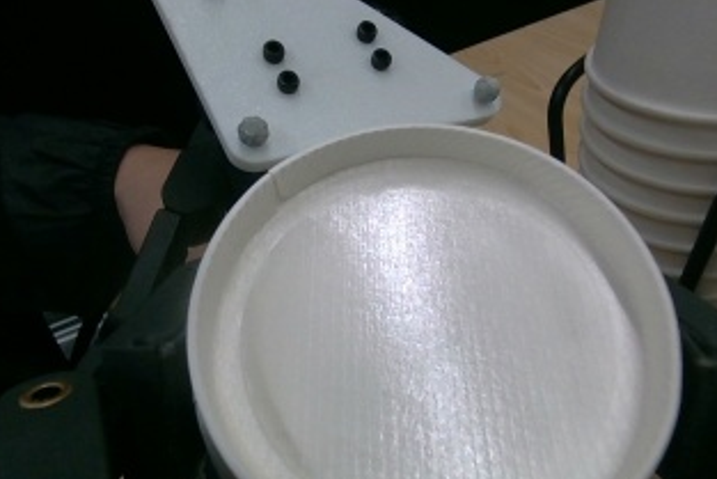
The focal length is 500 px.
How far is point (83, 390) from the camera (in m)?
0.064
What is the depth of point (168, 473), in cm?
7.4
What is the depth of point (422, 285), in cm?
8.0
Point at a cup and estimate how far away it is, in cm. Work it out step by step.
Location: (434, 335)
Opposite edges: (188, 328), (676, 328)
Apparent size = 676 - 188 = 488 px
Actual size: about 7.1 cm
Distance = focal length * actual size / apparent size = 500 * 7.1 / 488 = 7.3 cm
